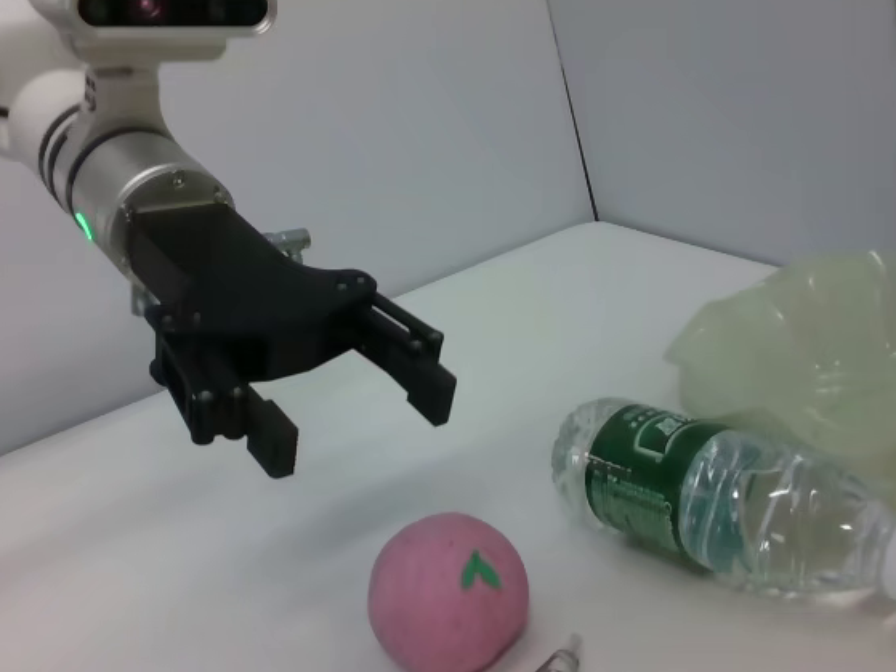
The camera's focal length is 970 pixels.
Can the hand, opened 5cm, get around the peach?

no

